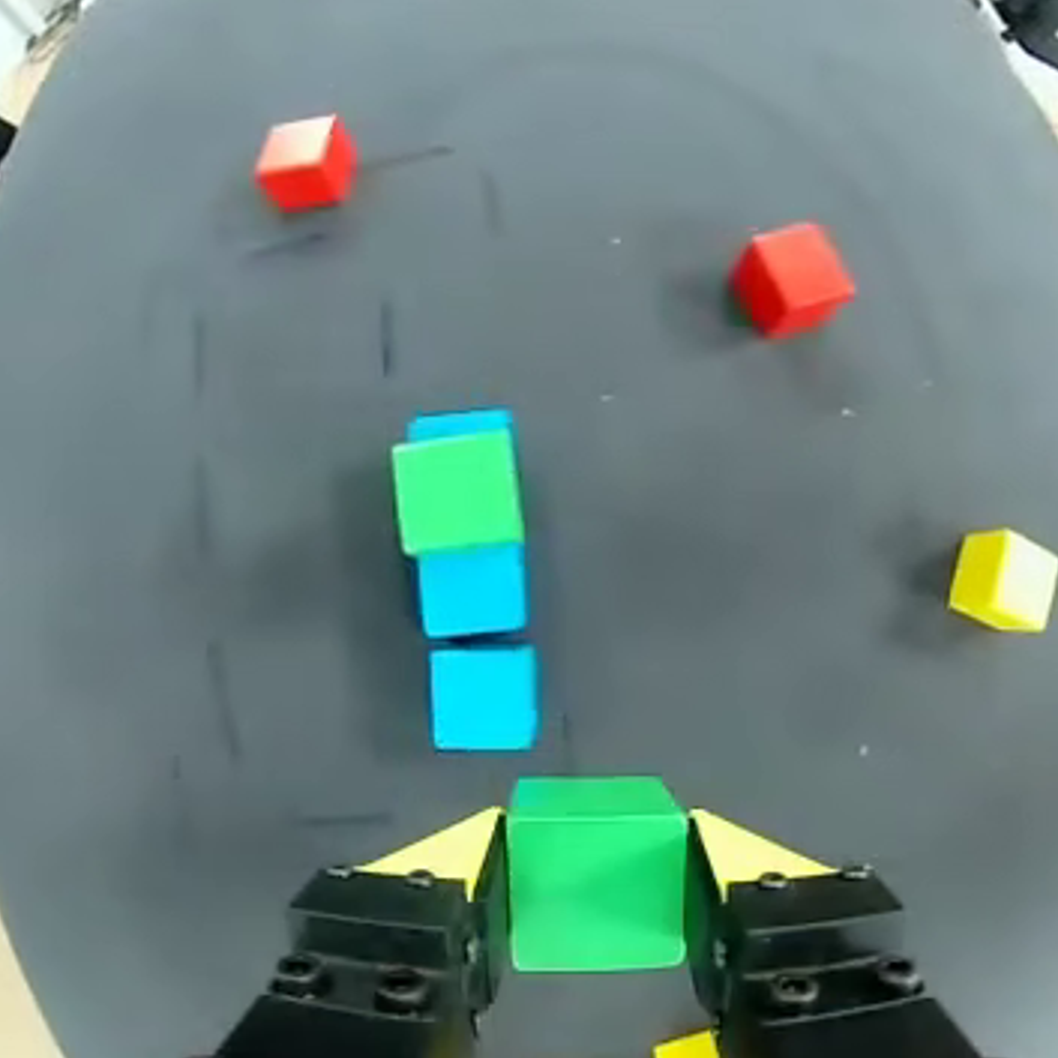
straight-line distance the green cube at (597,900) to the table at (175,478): 0.225 meters
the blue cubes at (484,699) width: 0.033 meters
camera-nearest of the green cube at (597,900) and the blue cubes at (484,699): the green cube
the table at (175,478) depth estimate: 0.212 meters
